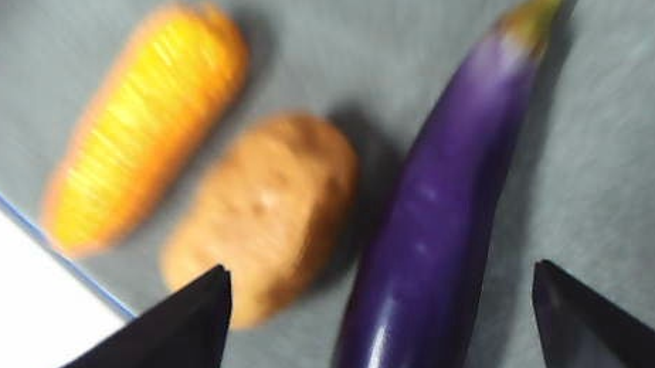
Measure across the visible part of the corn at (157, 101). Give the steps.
Real size ~ 13.6 cm
Opposite edges: (52, 242), (224, 13)
Size in pixels = sqrt((224 - 52)**2 + (242 - 13)**2) = 286 px
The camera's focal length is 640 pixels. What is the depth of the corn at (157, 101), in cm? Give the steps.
Distance = focal length * real size / size in pixels = 640 * 13.6 / 286 = 30.4 cm
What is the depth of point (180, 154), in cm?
30.1
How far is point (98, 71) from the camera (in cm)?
35.5
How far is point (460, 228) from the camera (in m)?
0.226
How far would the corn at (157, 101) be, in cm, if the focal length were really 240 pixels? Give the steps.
Distance = focal length * real size / size in pixels = 240 * 13.6 / 286 = 11.4 cm
